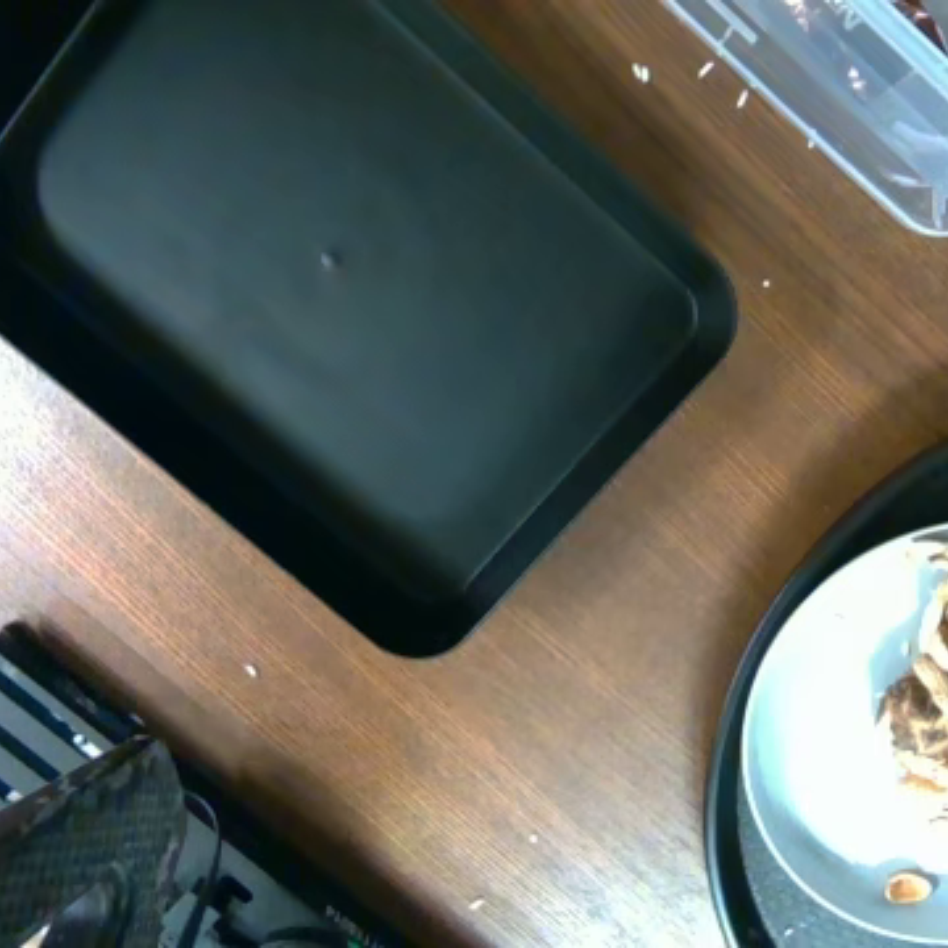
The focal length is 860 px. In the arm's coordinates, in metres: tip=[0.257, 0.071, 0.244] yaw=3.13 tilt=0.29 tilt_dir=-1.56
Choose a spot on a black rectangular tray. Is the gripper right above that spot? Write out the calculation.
Black rectangular tray: at (309, 290)
Spot straight below the gripper: (607, 458)
Offset right in the picture ≈ -0.121 m
Offset up in the picture ≈ 0.065 m
Picture right, in the arm's axes = (cos(yaw), sin(yaw)) = (cos(3.13), sin(3.13)) = (-1.000, 0.012)
Picture up, in the arm's axes = (-sin(yaw), cos(yaw)) = (-0.012, -1.000)
Move = offset right × picture right + offset up × picture up = -0.121 × (-1.000, 0.012) + 0.065 × (-0.012, -1.000) = (0.120, -0.066) m
Target = tip + move = (0.257, 0.071) + (0.120, -0.066) = (0.377, 0.005) m
Length of the move = √(0.120² + (-0.066)²) = 0.137 m
Lined up (within 0.02 m)? 0.137 ≥ 0.02, so no
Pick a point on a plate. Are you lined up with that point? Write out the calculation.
Plate: at (838, 788)
Spot straight below the gripper: (607, 458)
Offset right in the picture ≈ 0.103 m
Offset up in the picture ≈ -0.143 m
Picture right, in the arm's axes = (cos(yaw), sin(yaw)) = (cos(3.13), sin(3.13)) = (-1.000, 0.012)
Picture up, in the arm's axes = (-sin(yaw), cos(yaw)) = (-0.012, -1.000)
Move = offset right × picture right + offset up × picture up = 0.103 × (-1.000, 0.012) + (-0.143) × (-0.012, -1.000) = (-0.101, 0.144) m
Target = tip + move = (0.257, 0.071) + (-0.101, 0.144) = (0.156, 0.215) m
Length of the move = √((-0.101)² + 0.144²) = 0.176 m
Lined up (within 0.02 m)? 0.176 ≥ 0.02, so no
